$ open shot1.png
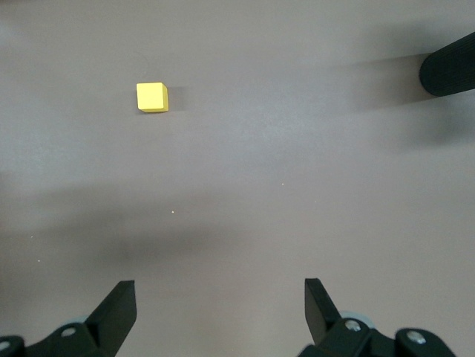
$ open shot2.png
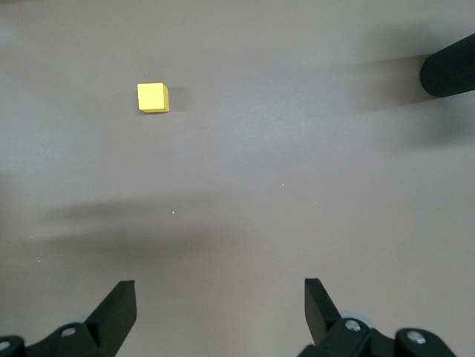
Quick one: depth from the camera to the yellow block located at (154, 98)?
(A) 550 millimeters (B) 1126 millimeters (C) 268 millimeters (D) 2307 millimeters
A

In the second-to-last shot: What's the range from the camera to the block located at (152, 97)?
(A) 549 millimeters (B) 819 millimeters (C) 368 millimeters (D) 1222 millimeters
A

